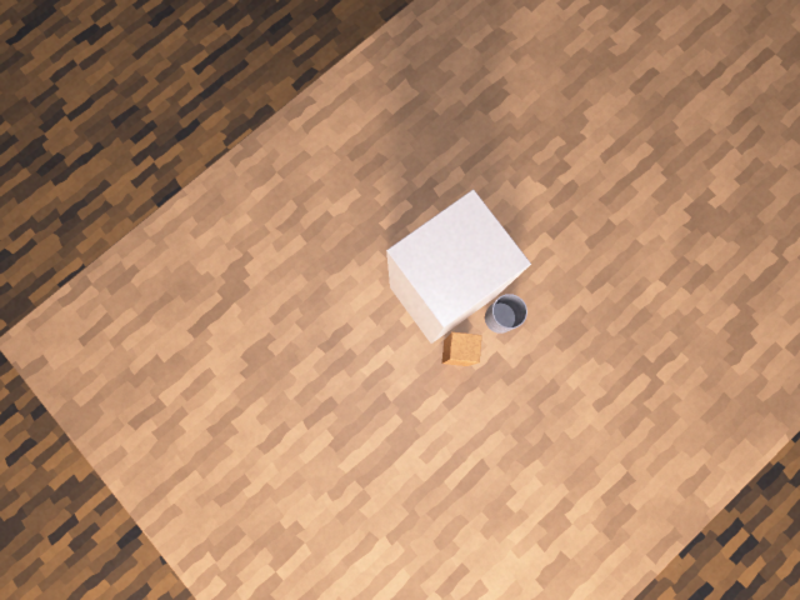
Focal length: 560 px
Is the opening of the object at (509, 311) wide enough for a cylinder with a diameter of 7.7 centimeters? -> no
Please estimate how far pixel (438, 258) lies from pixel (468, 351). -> around 11.7 centimeters
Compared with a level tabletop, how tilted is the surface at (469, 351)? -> around 0 deg
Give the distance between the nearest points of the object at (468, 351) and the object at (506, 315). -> around 2.9 centimeters
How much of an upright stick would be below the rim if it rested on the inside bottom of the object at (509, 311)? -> around 5.6 centimeters
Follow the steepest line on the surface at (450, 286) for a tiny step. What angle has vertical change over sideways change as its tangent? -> around 0 deg
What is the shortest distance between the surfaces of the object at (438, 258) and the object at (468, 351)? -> around 0.5 centimeters
